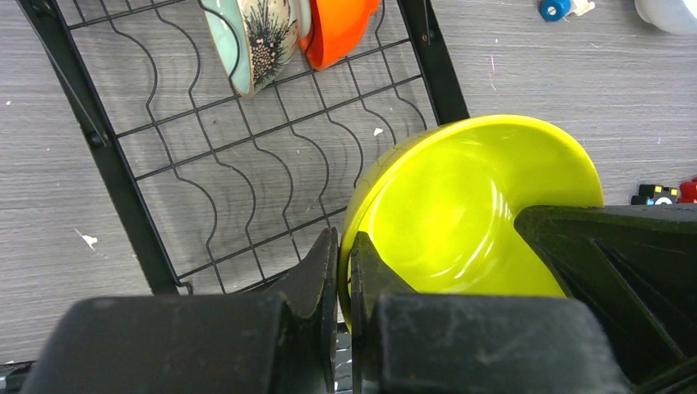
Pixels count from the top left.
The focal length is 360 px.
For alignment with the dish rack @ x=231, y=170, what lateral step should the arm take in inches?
4.1 inches to the left
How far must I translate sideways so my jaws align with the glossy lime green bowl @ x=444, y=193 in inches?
1.9 inches to the right
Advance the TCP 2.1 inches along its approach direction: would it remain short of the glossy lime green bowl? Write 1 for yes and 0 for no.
0
